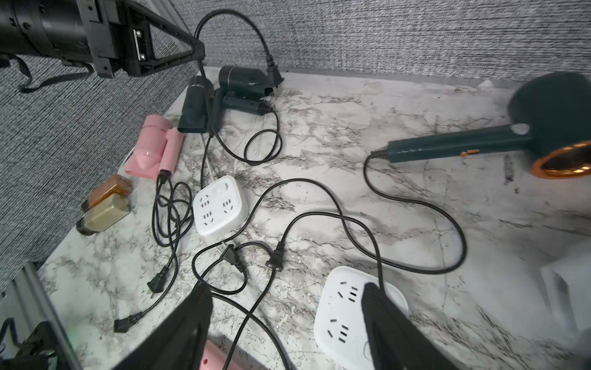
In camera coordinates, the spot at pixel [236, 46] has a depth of 64.7 cm.
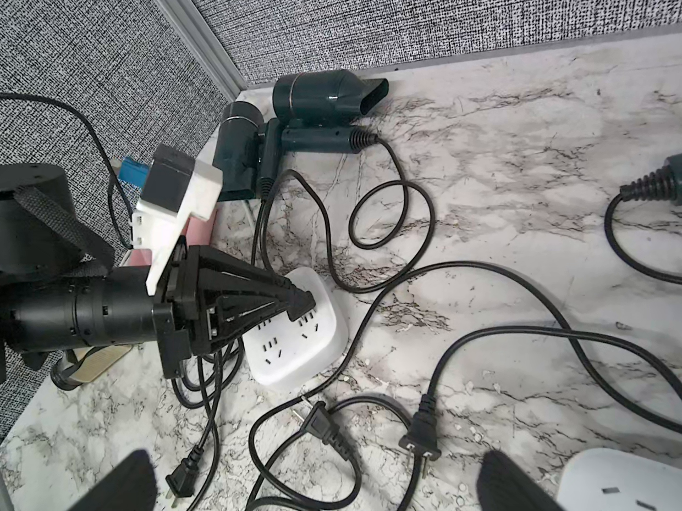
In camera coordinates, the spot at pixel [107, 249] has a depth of 25.2 cm.
